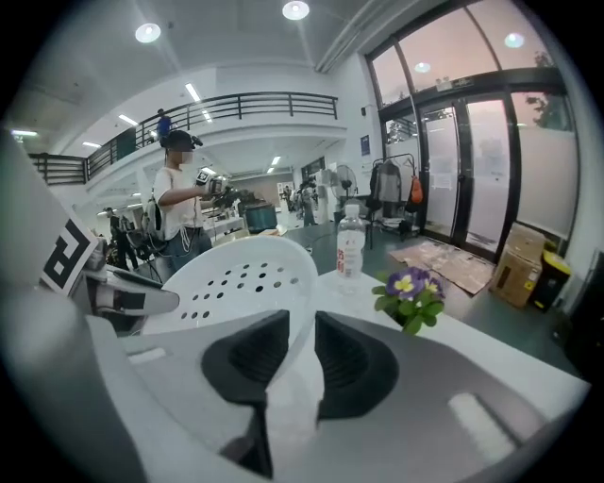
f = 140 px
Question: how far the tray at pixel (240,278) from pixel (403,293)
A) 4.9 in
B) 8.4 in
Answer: B) 8.4 in

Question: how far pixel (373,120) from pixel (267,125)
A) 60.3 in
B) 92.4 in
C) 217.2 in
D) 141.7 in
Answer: B) 92.4 in

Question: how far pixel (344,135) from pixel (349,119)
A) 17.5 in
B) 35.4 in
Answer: A) 17.5 in

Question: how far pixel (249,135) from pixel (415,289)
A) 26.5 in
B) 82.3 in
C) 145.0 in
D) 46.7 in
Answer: C) 145.0 in

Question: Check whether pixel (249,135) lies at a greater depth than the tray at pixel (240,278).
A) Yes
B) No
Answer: A) Yes

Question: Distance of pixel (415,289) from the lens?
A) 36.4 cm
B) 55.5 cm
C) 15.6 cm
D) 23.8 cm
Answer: C) 15.6 cm

